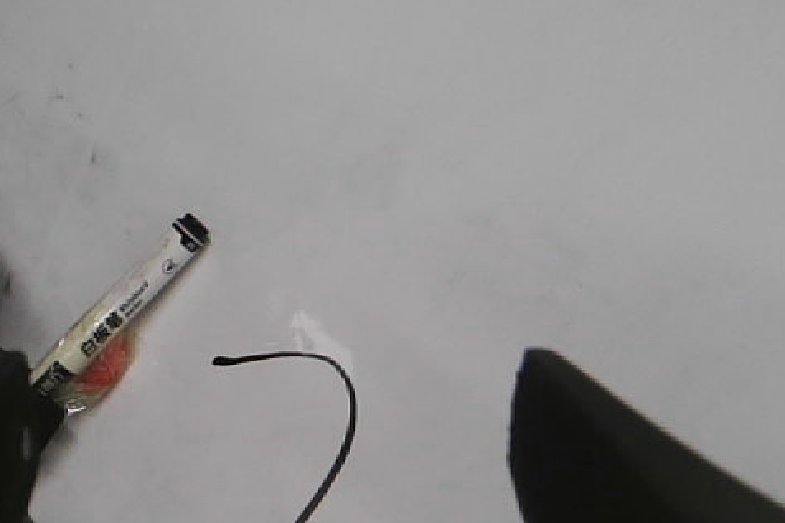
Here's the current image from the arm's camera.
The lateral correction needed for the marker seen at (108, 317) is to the left.
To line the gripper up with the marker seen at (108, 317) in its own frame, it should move 7.0 cm left and 9.3 cm down.
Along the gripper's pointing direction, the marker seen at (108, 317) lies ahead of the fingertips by 19.1 cm.
